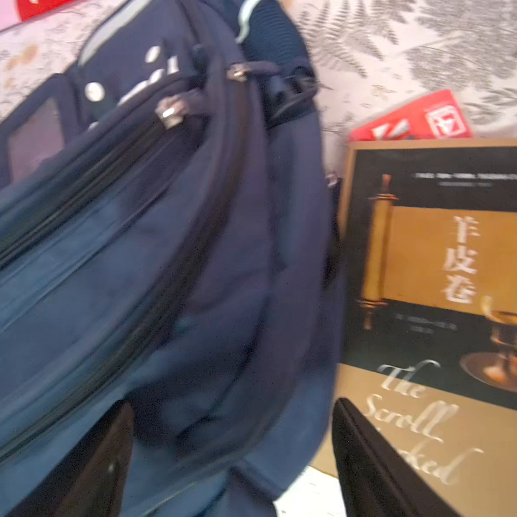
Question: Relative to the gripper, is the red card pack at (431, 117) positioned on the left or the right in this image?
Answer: right

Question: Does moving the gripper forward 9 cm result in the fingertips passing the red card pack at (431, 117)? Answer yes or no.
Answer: no

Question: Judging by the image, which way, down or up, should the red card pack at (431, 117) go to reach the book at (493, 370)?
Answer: down

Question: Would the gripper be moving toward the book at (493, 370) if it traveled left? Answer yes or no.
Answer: no

